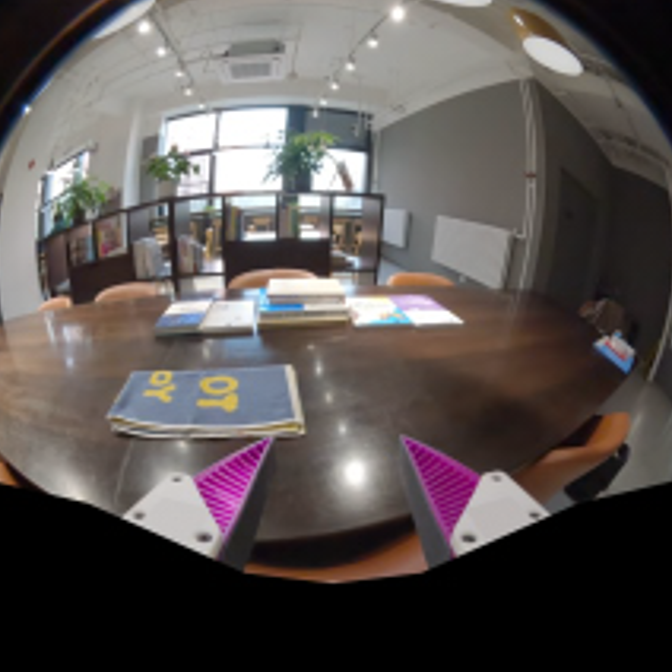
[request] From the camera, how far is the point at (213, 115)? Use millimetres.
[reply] 4097 mm.
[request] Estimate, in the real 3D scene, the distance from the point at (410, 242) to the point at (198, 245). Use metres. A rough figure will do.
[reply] 3.78 m.
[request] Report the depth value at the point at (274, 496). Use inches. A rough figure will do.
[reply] 12 in.
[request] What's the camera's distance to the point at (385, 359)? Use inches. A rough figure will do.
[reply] 26 in.
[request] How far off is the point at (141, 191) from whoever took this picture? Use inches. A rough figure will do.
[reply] 173 in.
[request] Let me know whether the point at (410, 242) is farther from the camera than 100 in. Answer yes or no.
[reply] Yes.
